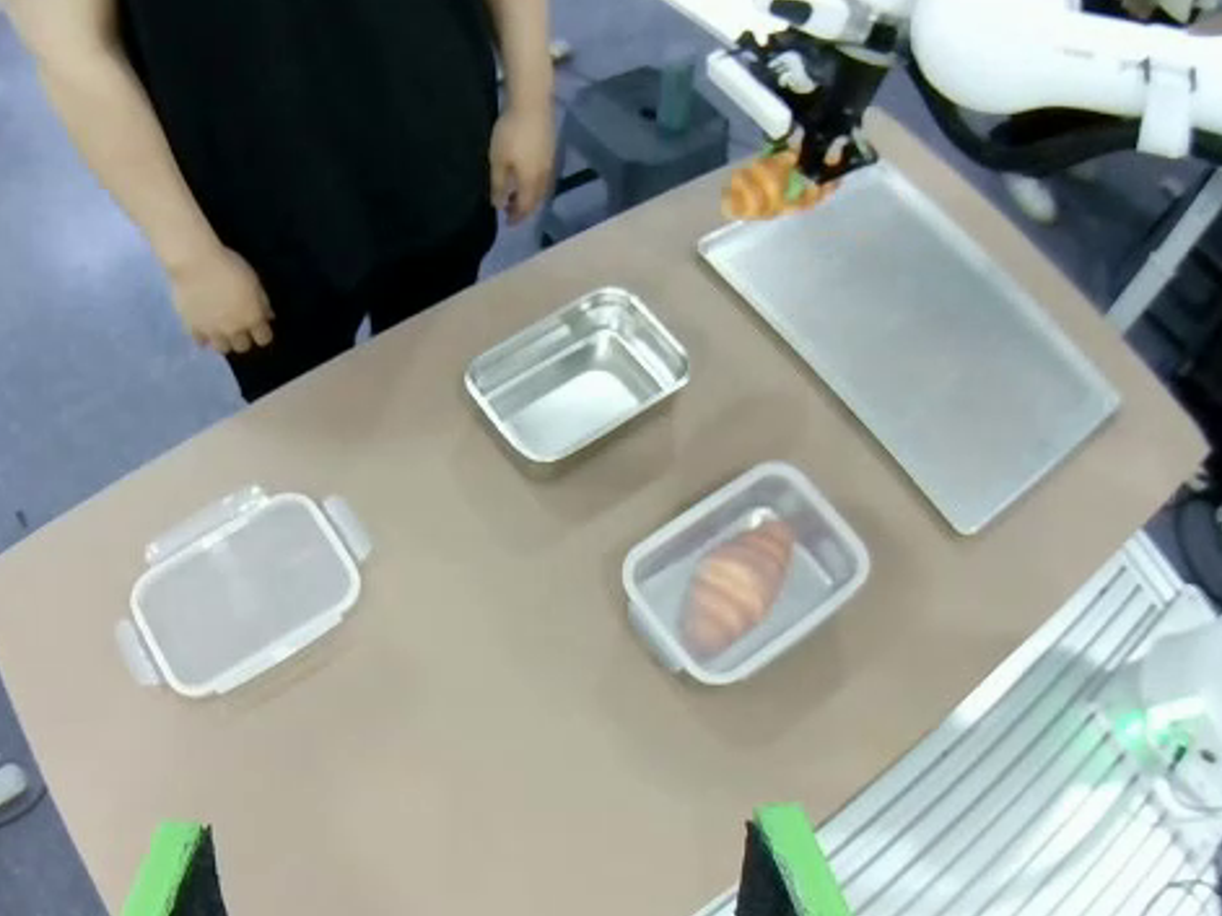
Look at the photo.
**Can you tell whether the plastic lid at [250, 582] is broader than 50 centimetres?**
No

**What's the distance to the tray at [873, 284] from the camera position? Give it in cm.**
91.9 centimetres

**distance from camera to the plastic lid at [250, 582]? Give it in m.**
0.793 metres

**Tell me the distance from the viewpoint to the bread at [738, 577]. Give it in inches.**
29.9 inches

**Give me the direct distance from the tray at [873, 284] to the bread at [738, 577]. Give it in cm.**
40.9 centimetres

